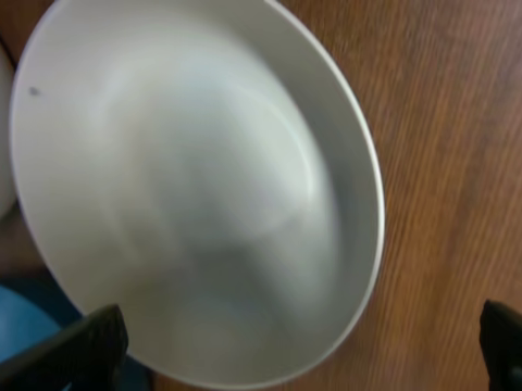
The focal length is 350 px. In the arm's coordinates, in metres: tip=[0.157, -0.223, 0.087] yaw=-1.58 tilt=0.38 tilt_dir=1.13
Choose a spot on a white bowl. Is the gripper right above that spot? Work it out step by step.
White bowl: pixel (197, 174)
Spot straight below the gripper: (355, 222)
Offset right in the image ≈ -0.098 m
Offset up in the image ≈ 0.013 m
Image right, in the arm's axes = (cos(yaw), sin(yaw)) = (cos(-1.58), sin(-1.58)) = (-0.009, -1.000)
Image up, in the arm's axes = (-sin(yaw), cos(yaw)) = (1.000, -0.009)
Move = offset right × image right + offset up × image up = -0.098 × (-0.009, -1.000) + 0.013 × (1.000, -0.009) = (0.014, 0.098) m
Target = tip + move = (0.157, -0.223) + (0.014, 0.098) = (0.171, -0.125) m
Length of the move = √(0.014² + 0.098²) = 0.099 m
Lined up (within 0.02 m)? 0.099 ≥ 0.02, so no
